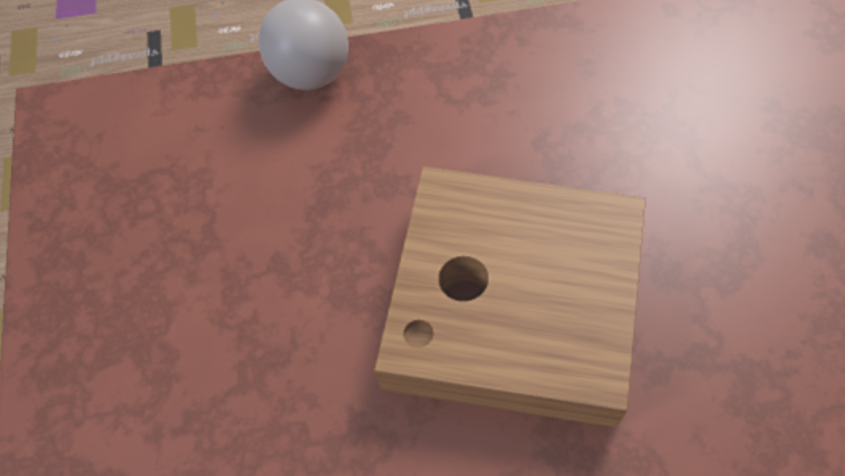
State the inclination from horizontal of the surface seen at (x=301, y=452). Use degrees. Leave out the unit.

0

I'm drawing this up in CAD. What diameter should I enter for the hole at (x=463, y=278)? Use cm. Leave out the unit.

2.8

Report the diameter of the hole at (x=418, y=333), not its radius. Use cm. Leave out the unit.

1.6

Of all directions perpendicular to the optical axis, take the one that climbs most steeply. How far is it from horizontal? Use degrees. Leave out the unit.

29

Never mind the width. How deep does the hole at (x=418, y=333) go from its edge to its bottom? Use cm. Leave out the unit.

0.7

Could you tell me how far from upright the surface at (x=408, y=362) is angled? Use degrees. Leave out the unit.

90

